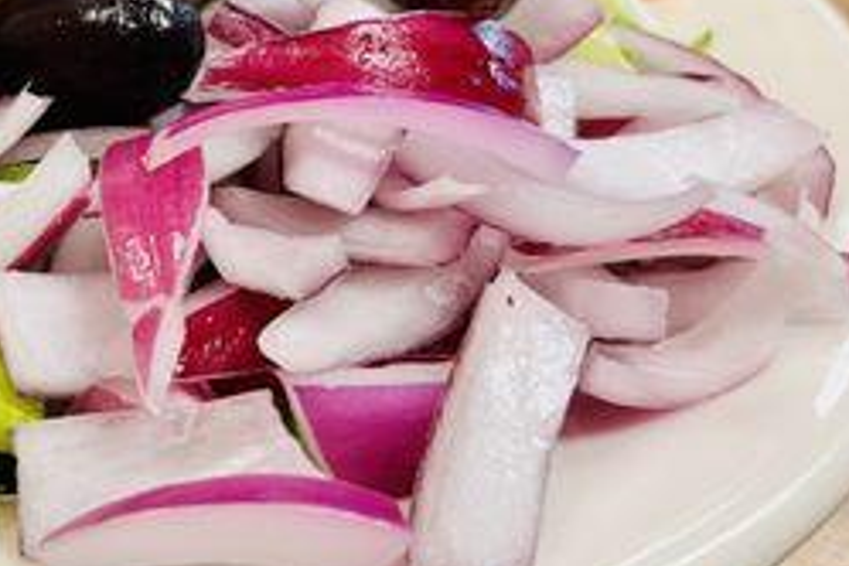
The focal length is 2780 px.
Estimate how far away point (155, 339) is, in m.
0.30
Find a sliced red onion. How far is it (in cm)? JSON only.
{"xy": [373, 117], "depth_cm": 32.3}
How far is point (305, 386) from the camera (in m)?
0.31
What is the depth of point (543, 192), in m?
0.32
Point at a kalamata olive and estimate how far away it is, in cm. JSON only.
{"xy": [93, 46], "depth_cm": 33.4}
